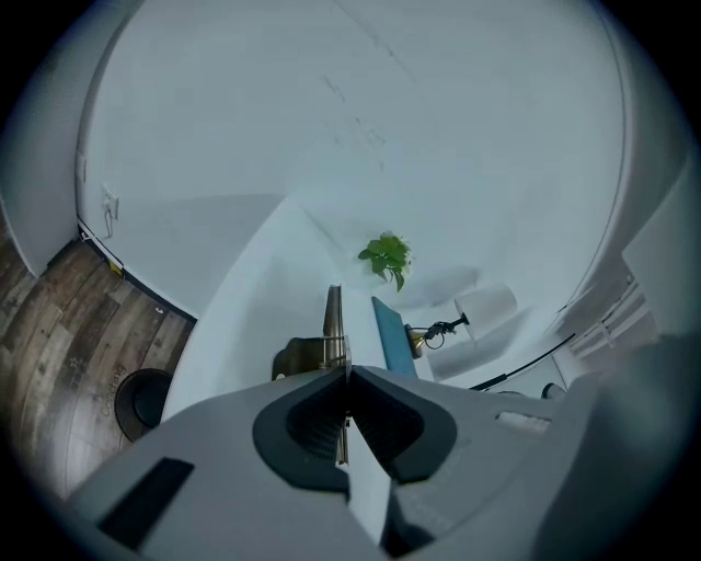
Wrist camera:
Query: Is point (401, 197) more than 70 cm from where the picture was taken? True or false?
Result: False
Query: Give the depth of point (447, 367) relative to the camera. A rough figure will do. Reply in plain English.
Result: It's about 116 cm away.
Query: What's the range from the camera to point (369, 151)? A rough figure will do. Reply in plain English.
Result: It's roughly 26 cm from the lens.
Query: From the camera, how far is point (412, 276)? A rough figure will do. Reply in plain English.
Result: 48 cm or so.
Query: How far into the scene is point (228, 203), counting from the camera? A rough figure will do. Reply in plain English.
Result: 29 cm or so.
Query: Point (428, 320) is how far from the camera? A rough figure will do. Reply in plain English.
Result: It's roughly 65 cm from the lens.
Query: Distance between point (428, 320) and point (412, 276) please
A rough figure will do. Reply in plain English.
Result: I get 28 cm.
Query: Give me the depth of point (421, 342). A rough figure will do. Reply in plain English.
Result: I'd say 53 cm.
